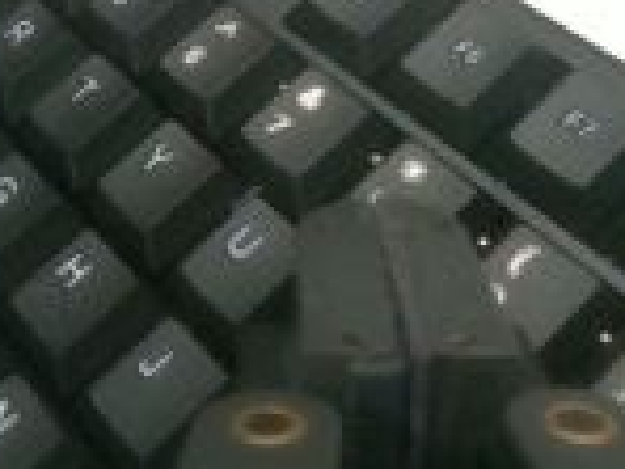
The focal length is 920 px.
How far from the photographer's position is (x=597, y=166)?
11.3cm

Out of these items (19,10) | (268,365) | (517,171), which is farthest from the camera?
(19,10)

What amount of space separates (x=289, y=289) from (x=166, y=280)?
0.059 feet

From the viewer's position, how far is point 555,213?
115 mm

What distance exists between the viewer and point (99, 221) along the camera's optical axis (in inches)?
5.09

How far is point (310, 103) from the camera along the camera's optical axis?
0.413 ft

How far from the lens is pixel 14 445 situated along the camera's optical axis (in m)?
0.11

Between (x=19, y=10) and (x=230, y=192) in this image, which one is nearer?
(x=230, y=192)

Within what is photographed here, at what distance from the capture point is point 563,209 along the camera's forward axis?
4.49 inches

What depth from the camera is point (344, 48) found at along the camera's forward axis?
132 mm

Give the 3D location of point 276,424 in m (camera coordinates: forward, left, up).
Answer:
(0.069, 0.003, -0.014)

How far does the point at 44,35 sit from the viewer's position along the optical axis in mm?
143

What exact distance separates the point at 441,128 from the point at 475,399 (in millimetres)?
57

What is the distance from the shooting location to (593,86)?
4.65 inches

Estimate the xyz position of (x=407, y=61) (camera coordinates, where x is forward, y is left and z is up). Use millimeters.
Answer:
(126, -13, 24)

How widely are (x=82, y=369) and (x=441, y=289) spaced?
0.05m

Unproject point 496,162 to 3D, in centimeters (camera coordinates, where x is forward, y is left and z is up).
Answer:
(11.9, -2.4, 0.9)

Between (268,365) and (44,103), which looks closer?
(268,365)

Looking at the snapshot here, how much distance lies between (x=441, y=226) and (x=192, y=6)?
6.2 centimetres

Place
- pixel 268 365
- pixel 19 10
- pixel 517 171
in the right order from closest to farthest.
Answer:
pixel 268 365
pixel 517 171
pixel 19 10

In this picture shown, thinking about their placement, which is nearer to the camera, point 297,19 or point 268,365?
point 268,365

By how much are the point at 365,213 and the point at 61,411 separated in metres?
0.05

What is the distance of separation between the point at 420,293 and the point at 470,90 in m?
0.05
